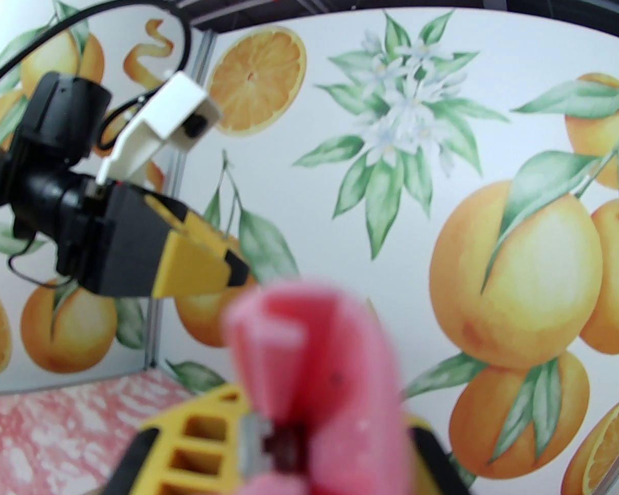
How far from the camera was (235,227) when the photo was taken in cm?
72.8

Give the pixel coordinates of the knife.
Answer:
(312, 350)

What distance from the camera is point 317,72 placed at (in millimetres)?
633

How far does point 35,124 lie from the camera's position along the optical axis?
169mm

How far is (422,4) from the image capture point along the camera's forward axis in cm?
248.4

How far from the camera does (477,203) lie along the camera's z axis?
0.49 metres

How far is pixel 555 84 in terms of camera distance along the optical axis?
0.40m

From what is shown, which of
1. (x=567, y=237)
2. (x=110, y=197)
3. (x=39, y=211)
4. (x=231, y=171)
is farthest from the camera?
(x=231, y=171)

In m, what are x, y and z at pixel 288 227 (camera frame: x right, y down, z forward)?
(-0.040, -0.038, 0.660)

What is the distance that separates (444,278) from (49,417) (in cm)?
77.8

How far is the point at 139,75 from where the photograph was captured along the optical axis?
65.7cm

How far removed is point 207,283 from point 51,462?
535 mm

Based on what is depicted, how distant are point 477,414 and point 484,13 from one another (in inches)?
28.49

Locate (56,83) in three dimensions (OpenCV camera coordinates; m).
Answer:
(-0.185, -0.119, 0.172)

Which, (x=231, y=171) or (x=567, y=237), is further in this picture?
(x=231, y=171)

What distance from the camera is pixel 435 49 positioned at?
51.1 centimetres

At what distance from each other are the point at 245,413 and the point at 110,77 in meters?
0.80

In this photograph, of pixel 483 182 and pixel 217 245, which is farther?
pixel 483 182
